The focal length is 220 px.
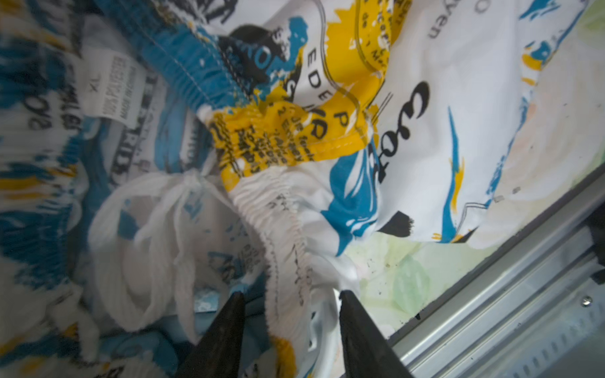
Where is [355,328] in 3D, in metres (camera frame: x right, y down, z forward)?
(0.017, 0.043, 0.077)

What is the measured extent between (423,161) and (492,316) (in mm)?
172

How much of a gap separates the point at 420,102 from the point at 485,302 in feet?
0.58

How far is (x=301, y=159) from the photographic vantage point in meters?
0.09

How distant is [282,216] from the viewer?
0.270ft

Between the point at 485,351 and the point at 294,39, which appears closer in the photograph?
the point at 294,39

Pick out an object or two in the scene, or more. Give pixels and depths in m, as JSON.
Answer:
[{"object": "gathered elastic waistband", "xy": [286, 227], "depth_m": 0.082}, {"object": "white drawstring", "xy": [176, 206], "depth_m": 0.083}, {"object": "size label", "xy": [110, 86], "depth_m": 0.073}]

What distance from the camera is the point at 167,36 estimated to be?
0.237ft

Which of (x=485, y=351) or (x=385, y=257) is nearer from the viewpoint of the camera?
(x=385, y=257)

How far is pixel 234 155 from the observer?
7.4 cm

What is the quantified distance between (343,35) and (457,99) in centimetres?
5.7

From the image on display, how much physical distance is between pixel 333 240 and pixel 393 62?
8.1 centimetres

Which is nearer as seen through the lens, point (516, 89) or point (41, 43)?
point (41, 43)

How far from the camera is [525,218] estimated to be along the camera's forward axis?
176 millimetres

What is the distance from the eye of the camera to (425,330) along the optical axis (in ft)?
0.61

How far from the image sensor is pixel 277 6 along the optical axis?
8.6cm

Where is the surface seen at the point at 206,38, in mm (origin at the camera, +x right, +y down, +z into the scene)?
(-35, -52, 78)

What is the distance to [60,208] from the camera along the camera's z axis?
7.0 cm
